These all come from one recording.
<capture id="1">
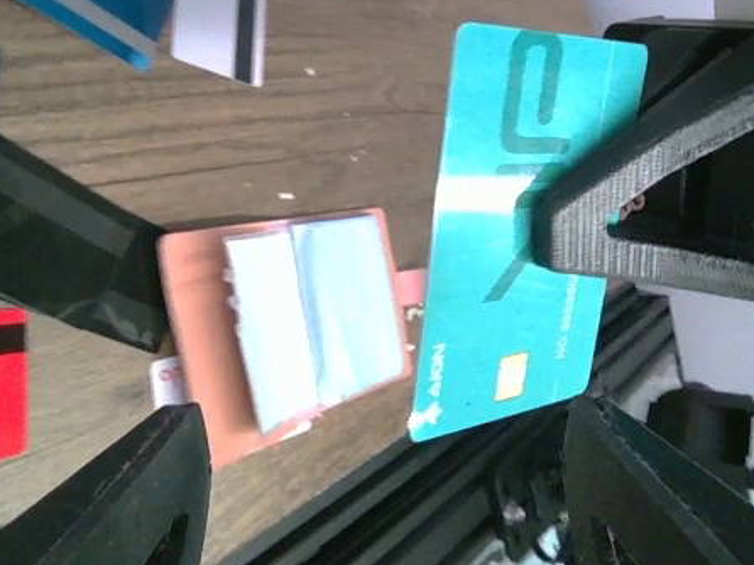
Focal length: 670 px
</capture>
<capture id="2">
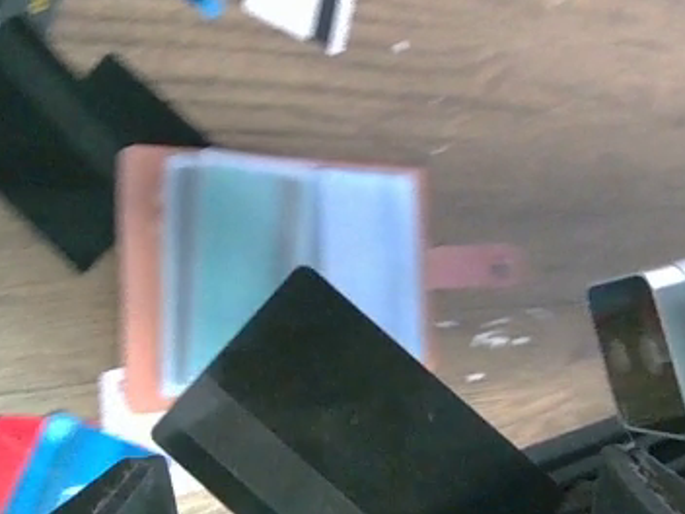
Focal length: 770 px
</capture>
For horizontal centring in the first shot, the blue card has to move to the left.
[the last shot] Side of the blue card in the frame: left.
